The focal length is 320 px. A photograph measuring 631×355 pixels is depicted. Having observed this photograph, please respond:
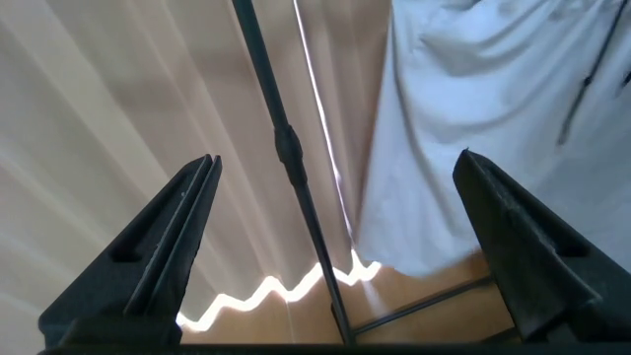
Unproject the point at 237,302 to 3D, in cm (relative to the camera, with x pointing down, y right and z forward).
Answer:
(42.2, -25.2, 108.4)

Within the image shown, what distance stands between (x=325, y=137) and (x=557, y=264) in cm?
65.0

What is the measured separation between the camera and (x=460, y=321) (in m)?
0.923

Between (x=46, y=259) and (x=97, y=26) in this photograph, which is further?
(x=46, y=259)

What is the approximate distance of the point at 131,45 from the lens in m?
0.521

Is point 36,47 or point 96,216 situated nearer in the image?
point 36,47

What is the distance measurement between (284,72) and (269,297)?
30.44 inches

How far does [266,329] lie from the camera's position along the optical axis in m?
1.014

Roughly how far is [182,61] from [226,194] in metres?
0.328

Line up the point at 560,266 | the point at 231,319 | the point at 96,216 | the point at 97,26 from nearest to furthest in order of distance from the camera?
the point at 560,266 < the point at 97,26 < the point at 96,216 < the point at 231,319

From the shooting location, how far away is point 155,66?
0.550 m

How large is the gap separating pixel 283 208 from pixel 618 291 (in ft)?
2.535

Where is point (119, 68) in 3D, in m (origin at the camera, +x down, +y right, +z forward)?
(-0.185, -0.324, 0.538)

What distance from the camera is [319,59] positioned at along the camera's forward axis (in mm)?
607

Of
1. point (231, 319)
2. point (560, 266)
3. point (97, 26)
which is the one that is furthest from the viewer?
point (231, 319)

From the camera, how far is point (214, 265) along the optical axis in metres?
0.944

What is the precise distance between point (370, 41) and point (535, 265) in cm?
57.6

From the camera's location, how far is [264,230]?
2.911 ft

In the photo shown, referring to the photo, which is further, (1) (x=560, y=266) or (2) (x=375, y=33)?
(2) (x=375, y=33)

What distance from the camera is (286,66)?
613 mm

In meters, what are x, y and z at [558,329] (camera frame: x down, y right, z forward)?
(0.048, 0.077, 0.099)

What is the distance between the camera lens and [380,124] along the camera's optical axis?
723 millimetres

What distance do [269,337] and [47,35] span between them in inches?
36.36
